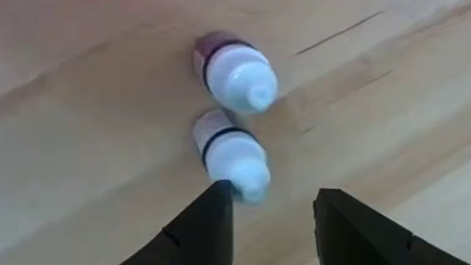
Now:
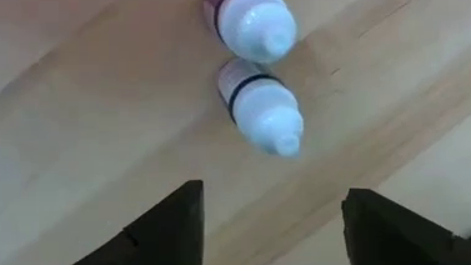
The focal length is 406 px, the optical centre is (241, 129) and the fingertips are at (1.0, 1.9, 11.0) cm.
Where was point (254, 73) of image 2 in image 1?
[228, 125]
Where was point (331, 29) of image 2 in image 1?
[308, 92]
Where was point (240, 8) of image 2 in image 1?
[228, 62]
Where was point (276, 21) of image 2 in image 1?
[260, 79]
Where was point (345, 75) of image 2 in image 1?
[315, 136]
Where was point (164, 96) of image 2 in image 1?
[141, 135]
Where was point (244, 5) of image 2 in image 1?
[232, 61]
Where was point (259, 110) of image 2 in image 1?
[230, 159]
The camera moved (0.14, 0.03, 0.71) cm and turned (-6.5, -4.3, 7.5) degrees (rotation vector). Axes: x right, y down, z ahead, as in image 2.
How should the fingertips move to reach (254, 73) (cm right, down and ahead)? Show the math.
In image 1: (228, 125)
Lens distortion: small
Corrected for the turn = (228, 125) rotated by (6.5, 4.3, -7.5) degrees = (255, 79)
Parallax in y = 79 - 73 = 6 px, too small to triangulate
Depth ≈ 13.0 cm
Right of the camera = (x - centre x) · depth / focal length = (254 - 241) · 13.0 / 406 = 0.4 cm
Down from the camera = (y - centre y) · depth / focal length = (73 - 129) · 13.0 / 406 = -1.8 cm
Offset = (right, down, depth) - fingertips = (0.4, -1.8, 13.0) - (1.0, 1.9, 11.0) = (-0.6, -3.7, 2.0) cm
If I closed now, would that point be between the fingertips? no
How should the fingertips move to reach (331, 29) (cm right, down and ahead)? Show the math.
In image 1: (308, 92)
Lens distortion: small
Corrected for the turn = (308, 92) rotated by (6.5, 4.3, -7.5) degrees = (333, 33)
Parallax in y = 33 - 29 = 4 px, too small to triangulate
Depth ≈ 14.5 cm
Right of the camera = (x - centre x) · depth / focal length = (331 - 241) · 14.5 / 406 = 3.2 cm
Down from the camera = (y - centre y) · depth / focal length = (29 - 129) · 14.5 / 406 = -3.6 cm
Offset = (right, down, depth) - fingertips = (3.2, -3.6, 14.5) - (1.0, 1.9, 11.0) = (2.2, -5.5, 3.5) cm
If I closed now, would that point be between the fingertips? no
